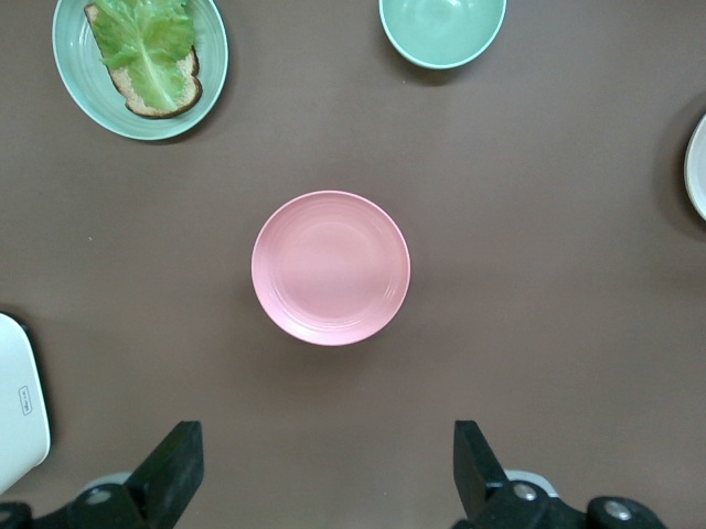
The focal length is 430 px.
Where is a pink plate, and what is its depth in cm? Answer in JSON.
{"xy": [329, 254], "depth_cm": 55.0}
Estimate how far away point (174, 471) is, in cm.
12.8
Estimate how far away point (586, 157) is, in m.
0.526
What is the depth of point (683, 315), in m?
0.565
